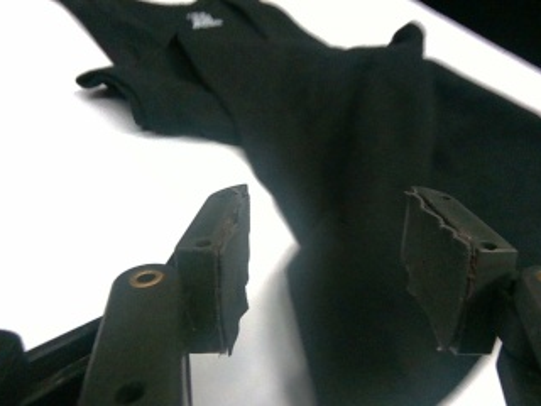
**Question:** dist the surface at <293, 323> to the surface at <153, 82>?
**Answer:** ~6.3 inches

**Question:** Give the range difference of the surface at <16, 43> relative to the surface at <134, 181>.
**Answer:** ~2.6 inches

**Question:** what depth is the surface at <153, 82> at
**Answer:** ~8.7 inches

